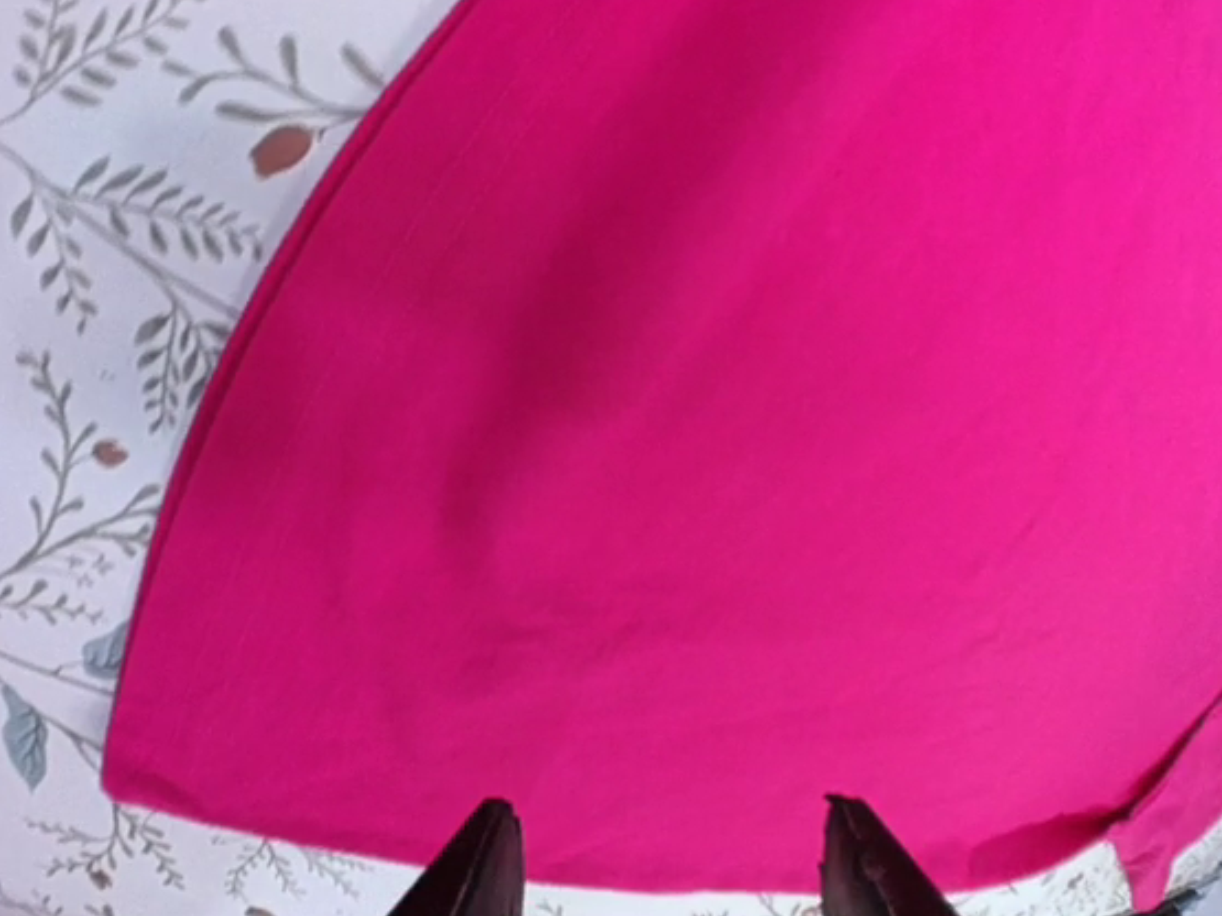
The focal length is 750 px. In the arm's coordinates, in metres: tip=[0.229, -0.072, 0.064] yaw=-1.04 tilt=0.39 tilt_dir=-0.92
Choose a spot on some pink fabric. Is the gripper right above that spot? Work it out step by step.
Pink fabric: at (811, 362)
Where the gripper would land: (554, 595)
Error right in the image ≈ 0.056 m
Error up in the image ≈ 0.042 m
Image right, in the arm's axes = (cos(yaw), sin(yaw)) = (cos(-1.04), sin(-1.04)) = (0.506, -0.862)
Image up, in the arm's axes = (-sin(yaw), cos(yaw)) = (0.862, 0.506)
Move = error right × image right + error up × image up = 0.056 × (0.506, -0.862) + 0.042 × (0.862, 0.506) = (0.065, -0.027) m
Goal = tip + move = (0.229, -0.072) + (0.065, -0.027) = (0.294, -0.099) m
Length of the move = √(0.065² + (-0.027)²) = 0.070 m
Lined up (within 0.02 m)? 0.070 ≥ 0.02, so no
